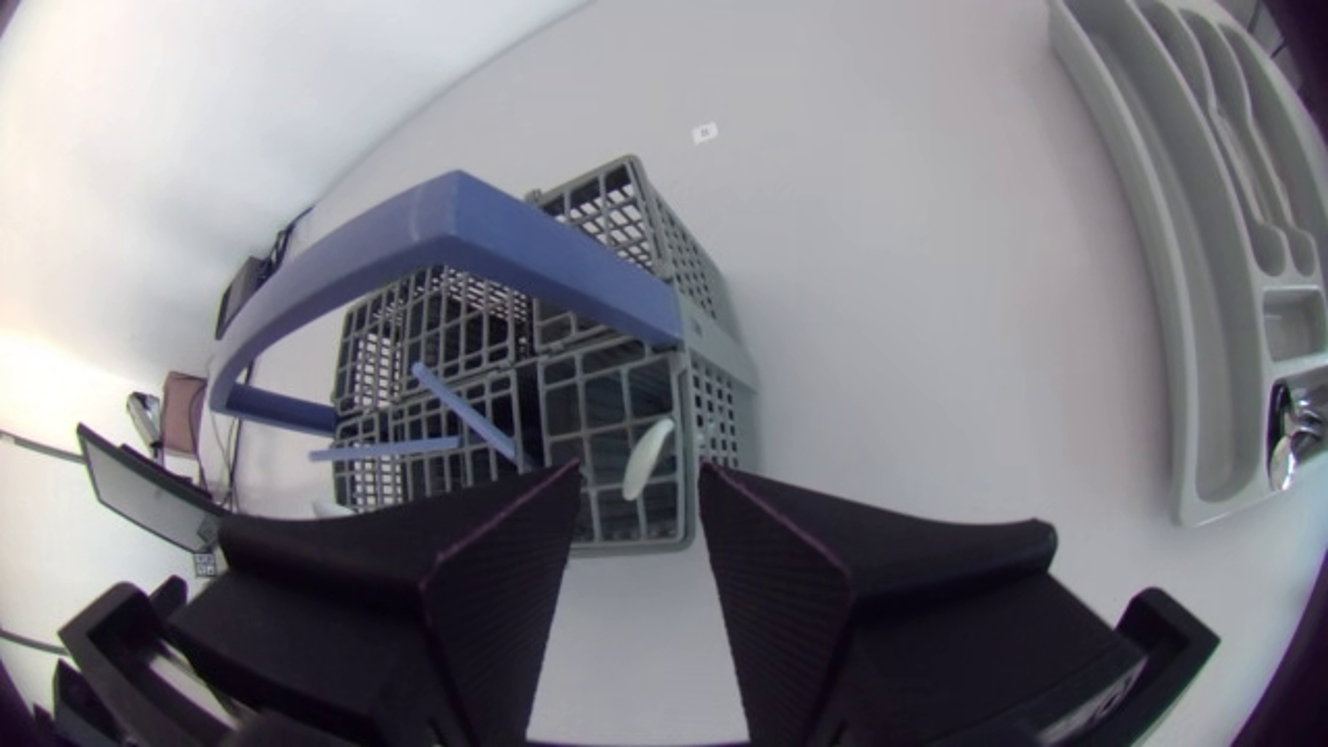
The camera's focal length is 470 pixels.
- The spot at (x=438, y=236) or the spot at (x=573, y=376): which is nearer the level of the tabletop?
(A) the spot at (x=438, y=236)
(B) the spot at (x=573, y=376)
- (B) the spot at (x=573, y=376)
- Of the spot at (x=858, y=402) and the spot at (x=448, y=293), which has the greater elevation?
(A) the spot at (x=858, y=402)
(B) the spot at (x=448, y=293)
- (B) the spot at (x=448, y=293)
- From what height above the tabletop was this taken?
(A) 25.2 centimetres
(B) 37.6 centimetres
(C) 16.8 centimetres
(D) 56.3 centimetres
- (A) 25.2 centimetres
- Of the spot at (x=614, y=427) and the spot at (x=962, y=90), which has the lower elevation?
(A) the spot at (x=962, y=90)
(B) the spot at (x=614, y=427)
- (A) the spot at (x=962, y=90)
